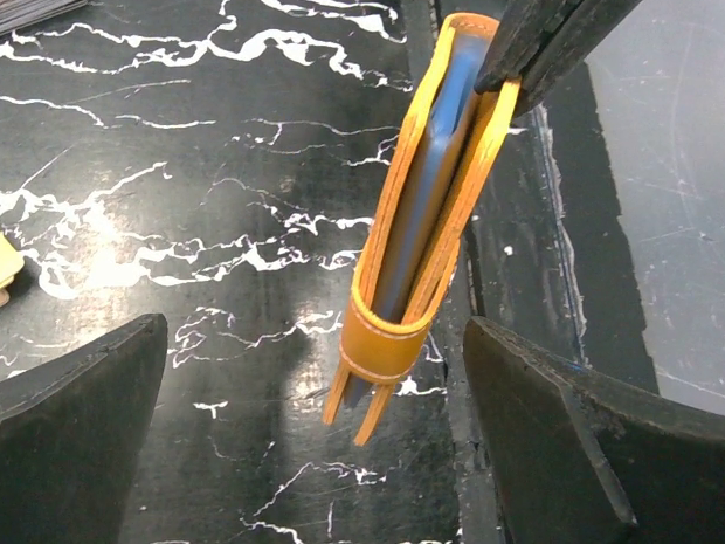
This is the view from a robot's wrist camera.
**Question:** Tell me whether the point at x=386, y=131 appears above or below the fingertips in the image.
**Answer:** Above.

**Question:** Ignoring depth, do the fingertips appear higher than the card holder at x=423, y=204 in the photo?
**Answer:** No.

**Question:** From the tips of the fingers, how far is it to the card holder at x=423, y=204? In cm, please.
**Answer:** Approximately 6.3 cm.

